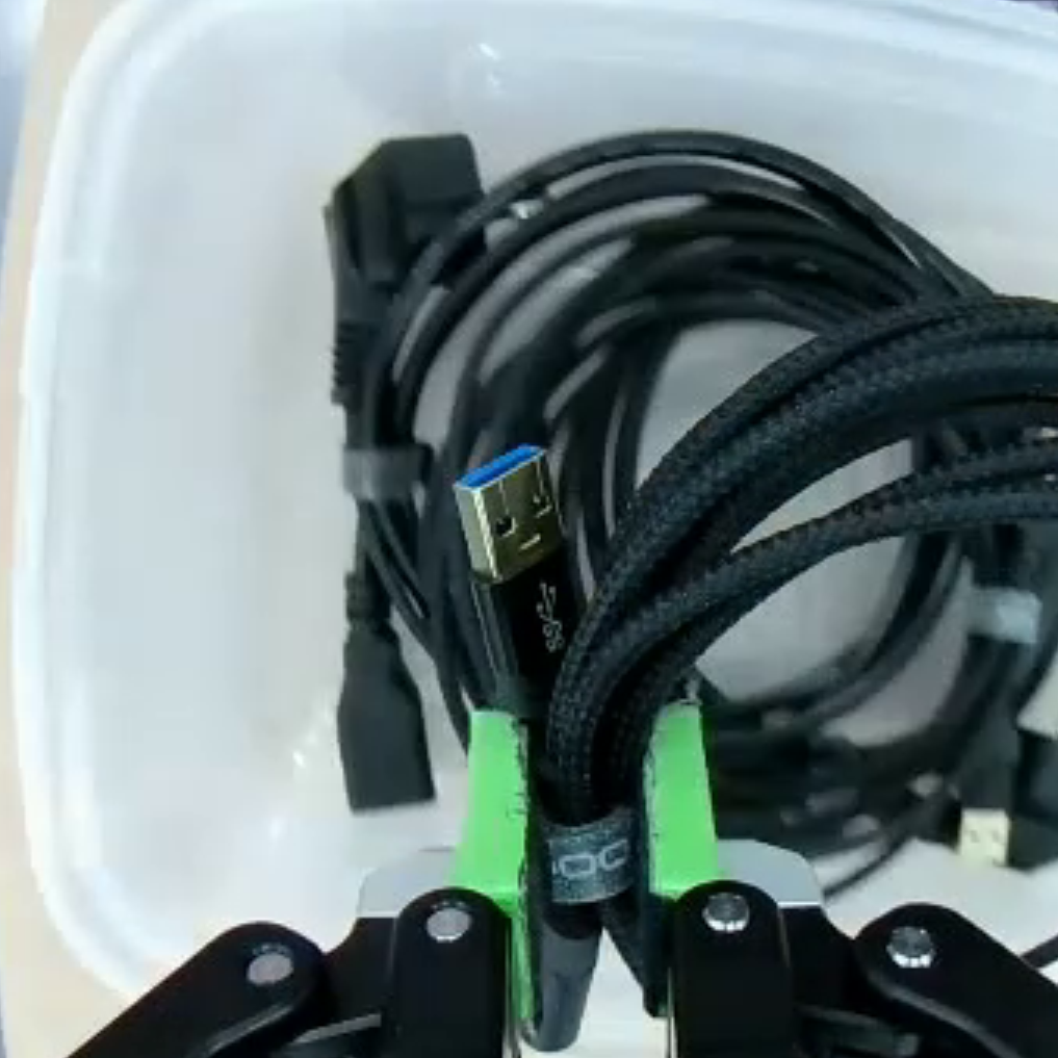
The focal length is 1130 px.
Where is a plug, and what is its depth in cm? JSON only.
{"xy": [382, 725], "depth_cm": 27.7}
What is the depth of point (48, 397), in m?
0.18
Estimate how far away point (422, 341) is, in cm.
25.3
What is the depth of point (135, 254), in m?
0.20
